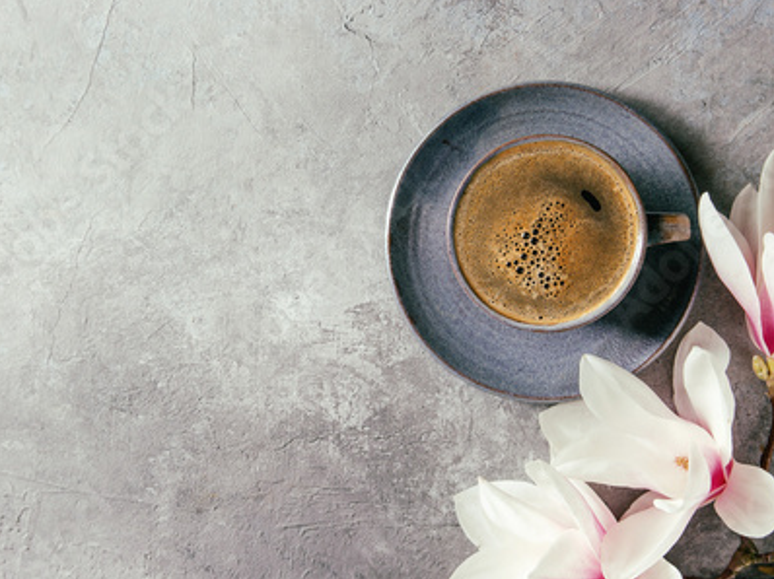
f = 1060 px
[request] Say the depth of the magnolia flower at pixel (x=662, y=453).
[reply] 459 millimeters.
[request] Say the depth of the cup rim.
[reply] 482 millimeters.
[request] Say the depth of the espresso coffee.
[reply] 497 millimeters.
[request] Say the depth of the white magnolia petal at pixel (x=627, y=461).
[reply] 458 millimeters.
[request] Say the depth of the blue saucer.
[reply] 512 millimeters.
[request] Say the depth of pixel (x=63, y=72).
[reply] 564 millimeters.
[request] What is the distance between the camera and pixel (x=599, y=20)?
[reply] 537 millimeters.
